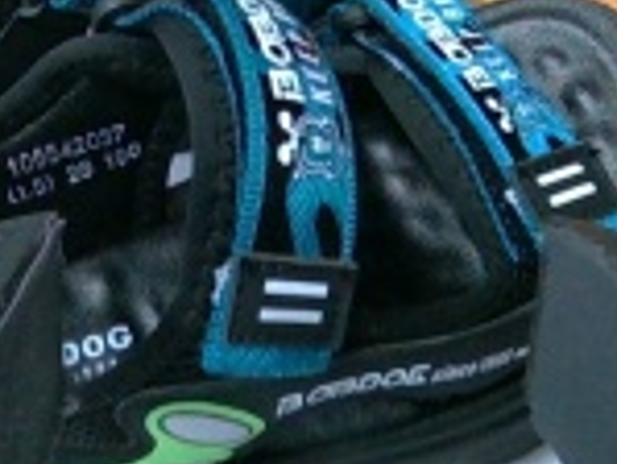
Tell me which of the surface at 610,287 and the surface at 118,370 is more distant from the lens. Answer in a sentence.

Of the surface at 610,287 and the surface at 118,370, the more distant from the viewpoint is the surface at 118,370.

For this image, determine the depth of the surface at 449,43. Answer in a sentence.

The surface at 449,43 is at a depth of 16.0 centimetres.

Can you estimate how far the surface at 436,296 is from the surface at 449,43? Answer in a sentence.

The vector from the surface at 449,43 to the surface at 436,296 has a length of 4.4 centimetres.

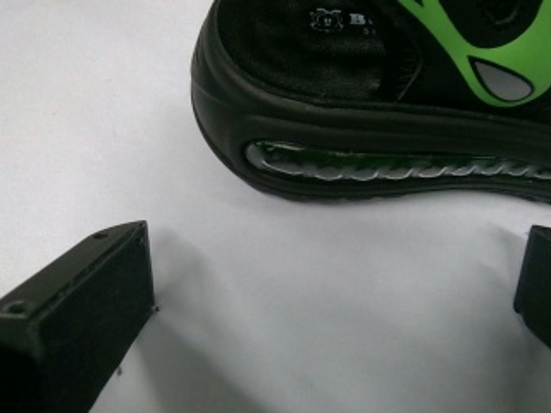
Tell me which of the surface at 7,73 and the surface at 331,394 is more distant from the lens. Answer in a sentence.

Of the surface at 7,73 and the surface at 331,394, the more distant from the viewpoint is the surface at 7,73.

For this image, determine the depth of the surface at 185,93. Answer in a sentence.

The surface at 185,93 is at a depth of 13.2 centimetres.

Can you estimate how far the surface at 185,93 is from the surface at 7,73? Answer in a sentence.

The vector from the surface at 7,73 to the surface at 185,93 has a length of 6.7 centimetres.

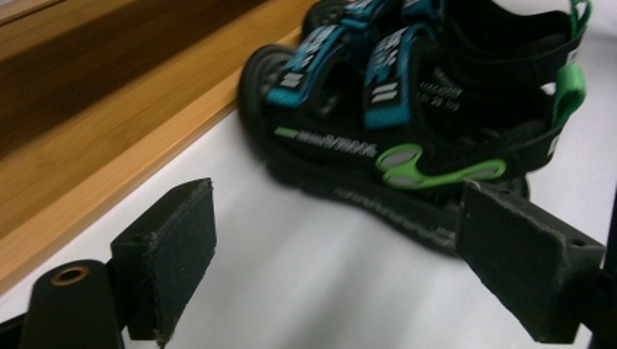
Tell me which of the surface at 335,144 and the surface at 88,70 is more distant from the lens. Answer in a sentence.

Of the surface at 335,144 and the surface at 88,70, the more distant from the viewpoint is the surface at 88,70.

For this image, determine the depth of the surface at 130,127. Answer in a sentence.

The surface at 130,127 is at a depth of 21.0 centimetres.

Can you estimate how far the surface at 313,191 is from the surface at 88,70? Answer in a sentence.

The vector from the surface at 88,70 to the surface at 313,191 has a length of 19.7 centimetres.

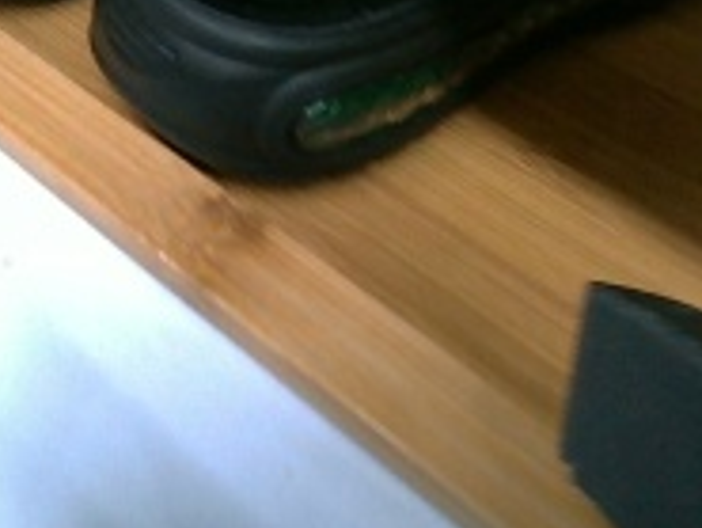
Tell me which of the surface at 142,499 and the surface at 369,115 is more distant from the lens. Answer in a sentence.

Of the surface at 142,499 and the surface at 369,115, the more distant from the viewpoint is the surface at 369,115.

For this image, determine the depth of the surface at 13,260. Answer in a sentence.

The surface at 13,260 is at a depth of 15.5 centimetres.

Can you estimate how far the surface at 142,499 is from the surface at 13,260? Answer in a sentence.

The vector from the surface at 13,260 to the surface at 142,499 has a length of 5.6 centimetres.

